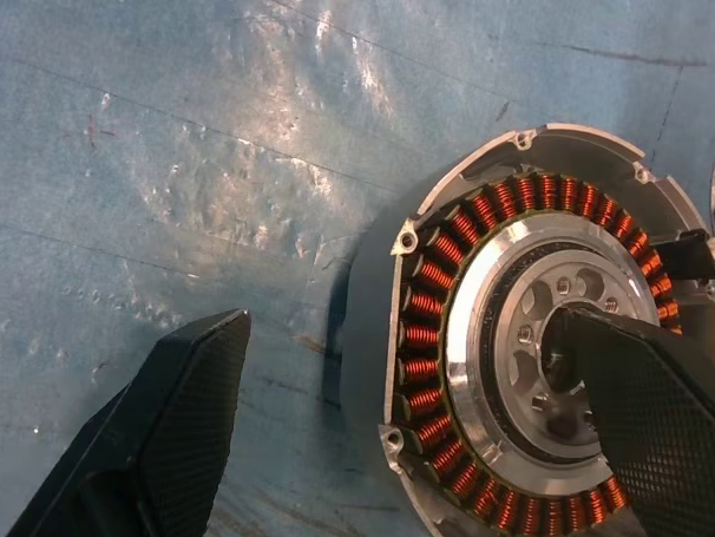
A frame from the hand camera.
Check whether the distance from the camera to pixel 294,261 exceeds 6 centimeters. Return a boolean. True
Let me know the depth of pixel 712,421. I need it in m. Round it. 0.06 meters
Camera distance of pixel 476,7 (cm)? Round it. 13 centimeters
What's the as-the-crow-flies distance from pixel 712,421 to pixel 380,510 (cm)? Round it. 8 centimeters
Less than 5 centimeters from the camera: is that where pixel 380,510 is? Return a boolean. False
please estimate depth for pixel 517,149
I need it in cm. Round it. 11 centimeters
